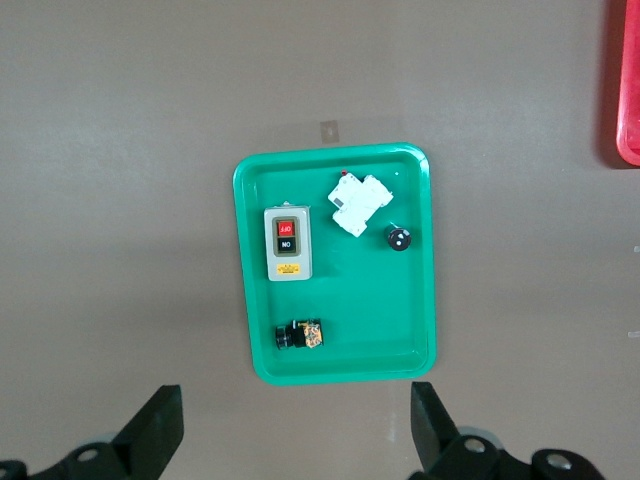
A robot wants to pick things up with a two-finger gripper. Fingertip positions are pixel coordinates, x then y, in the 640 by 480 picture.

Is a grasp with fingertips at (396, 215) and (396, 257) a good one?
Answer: Yes

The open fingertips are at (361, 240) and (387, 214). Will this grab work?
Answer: No

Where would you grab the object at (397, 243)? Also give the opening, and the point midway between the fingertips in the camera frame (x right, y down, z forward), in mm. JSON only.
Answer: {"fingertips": [[383, 249], [408, 223]], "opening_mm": 50, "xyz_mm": [100, -11, 534]}

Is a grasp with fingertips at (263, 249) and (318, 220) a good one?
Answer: Yes

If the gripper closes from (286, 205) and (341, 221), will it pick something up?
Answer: No

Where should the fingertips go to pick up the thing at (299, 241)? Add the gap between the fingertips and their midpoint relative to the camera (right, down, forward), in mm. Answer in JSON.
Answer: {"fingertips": [[262, 242], [319, 240]], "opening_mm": 79, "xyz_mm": [-45, -4, 538]}

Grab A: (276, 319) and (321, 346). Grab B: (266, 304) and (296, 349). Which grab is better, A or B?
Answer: A

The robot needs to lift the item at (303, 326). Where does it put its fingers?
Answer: [[299, 312], [309, 349]]

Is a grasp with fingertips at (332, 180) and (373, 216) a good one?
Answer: Yes

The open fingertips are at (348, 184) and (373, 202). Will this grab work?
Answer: No

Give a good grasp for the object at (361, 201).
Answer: [[330, 178], [376, 218]]

